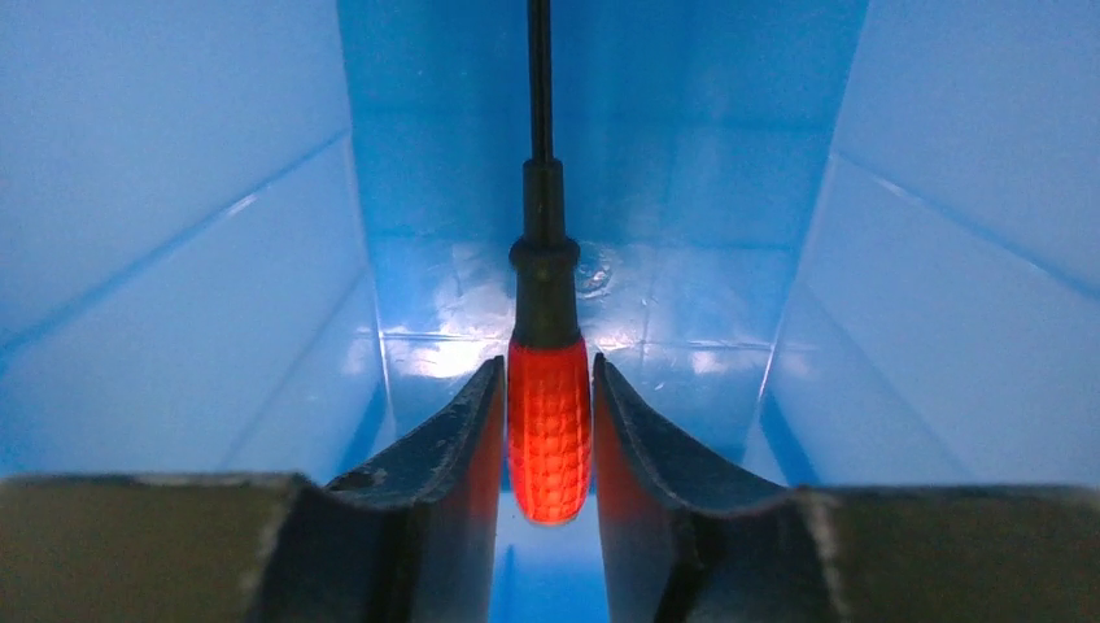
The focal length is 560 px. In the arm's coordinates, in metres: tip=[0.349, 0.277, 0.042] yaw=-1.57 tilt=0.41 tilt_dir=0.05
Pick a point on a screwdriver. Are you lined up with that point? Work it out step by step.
Screwdriver: at (549, 427)
Going straight down, the gripper lands at: (548, 375)
Gap right in the image ≈ 0.001 m
Gap up in the image ≈ -0.003 m
Image right, in the arm's axes = (cos(yaw), sin(yaw)) = (cos(-1.57), sin(-1.57)) = (0.001, -1.000)
Image up, in the arm's axes = (-sin(yaw), cos(yaw)) = (1.000, 0.001)
Move = gap right × image right + gap up × image up = 0.001 × (0.001, -1.000) + (-0.003) × (1.000, 0.001) = (-0.003, -0.001) m
Target = tip + move = (0.349, 0.277) + (-0.003, -0.001) = (0.346, 0.276) m
Length of the move = √((-0.003)² + (-0.001)²) = 0.003 m
Lined up (within 0.02 m)? 0.003 < 0.02, so yes
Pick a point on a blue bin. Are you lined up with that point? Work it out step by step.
Blue bin: at (195, 260)
Going straight down, the gripper lands at: (548, 375)
Gap right in the image ≈ -0.053 m
Gap up in the image ≈ 0.052 m
Image right, in the arm's axes = (cos(yaw), sin(yaw)) = (cos(-1.57), sin(-1.57)) = (0.001, -1.000)
Image up, in the arm's axes = (-sin(yaw), cos(yaw)) = (1.000, 0.001)
Move = gap right × image right + gap up × image up = -0.053 × (0.001, -1.000) + 0.052 × (1.000, 0.001) = (0.052, 0.053) m
Target = tip + move = (0.349, 0.277) + (0.052, 0.053) = (0.401, 0.330) m
Length of the move = √(0.052² + 0.053²) = 0.074 m
Lined up (within 0.02 m)? 0.074 ≥ 0.02, so no
